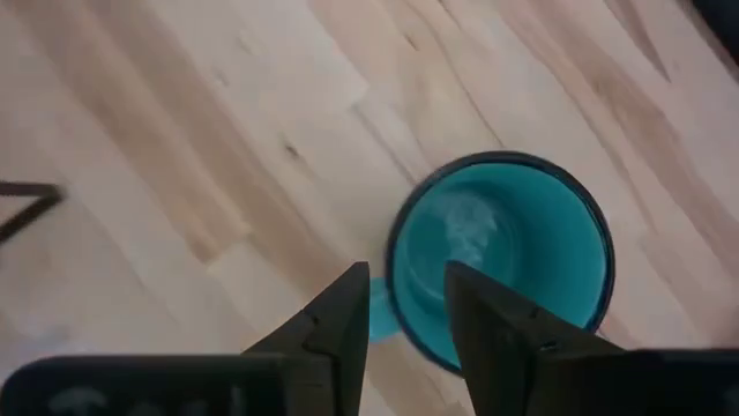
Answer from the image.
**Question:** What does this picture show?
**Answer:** A teal mug with a dark rim sits on a pale wood-grain surface, with two black gripper fingers reaching over it from the bottom of the view.

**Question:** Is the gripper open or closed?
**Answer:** It is open.

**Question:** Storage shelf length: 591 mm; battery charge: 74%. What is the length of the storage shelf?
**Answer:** The storage shelf is 591 mm long.

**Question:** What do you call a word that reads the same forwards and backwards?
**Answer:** A word that reads the same in both directions is called a palindrome.

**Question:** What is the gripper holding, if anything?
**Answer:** Nothing clearly held.

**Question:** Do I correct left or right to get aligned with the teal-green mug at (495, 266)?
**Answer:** right

